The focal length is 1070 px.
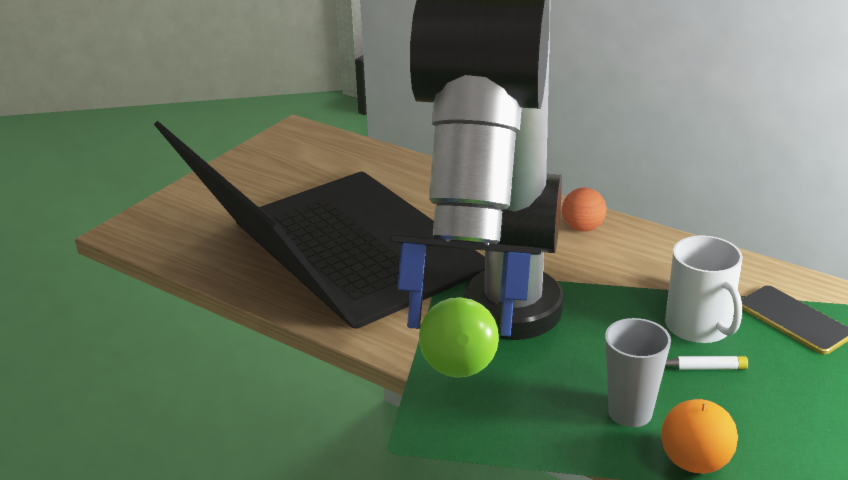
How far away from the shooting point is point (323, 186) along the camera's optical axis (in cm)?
173.7

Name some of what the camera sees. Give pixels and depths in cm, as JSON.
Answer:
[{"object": "mug", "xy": [702, 291], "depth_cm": 134.4}, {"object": "laptop", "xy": [341, 240], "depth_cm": 159.5}]

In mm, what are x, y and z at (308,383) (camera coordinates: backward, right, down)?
(-2701, -293, 364)

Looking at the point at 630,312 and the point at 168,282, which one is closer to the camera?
the point at 630,312

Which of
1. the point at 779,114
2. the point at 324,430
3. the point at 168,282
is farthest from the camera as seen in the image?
the point at 324,430

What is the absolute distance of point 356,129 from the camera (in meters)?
3.910

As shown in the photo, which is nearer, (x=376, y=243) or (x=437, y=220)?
(x=437, y=220)

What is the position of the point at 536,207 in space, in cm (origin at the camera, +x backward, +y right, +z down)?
(-131.4, 13.9, -4.0)

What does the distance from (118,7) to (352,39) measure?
34.08 inches

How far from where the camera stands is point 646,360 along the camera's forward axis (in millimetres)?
1188

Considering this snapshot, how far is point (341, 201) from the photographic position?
169.5 cm

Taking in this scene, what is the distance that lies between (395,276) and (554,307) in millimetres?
241

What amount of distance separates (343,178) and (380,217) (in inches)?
5.63

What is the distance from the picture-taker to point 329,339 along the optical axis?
4.635 ft

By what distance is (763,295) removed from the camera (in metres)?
1.457

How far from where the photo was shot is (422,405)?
129.7 centimetres

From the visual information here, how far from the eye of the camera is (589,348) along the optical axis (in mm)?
1382

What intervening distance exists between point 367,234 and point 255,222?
24.7cm
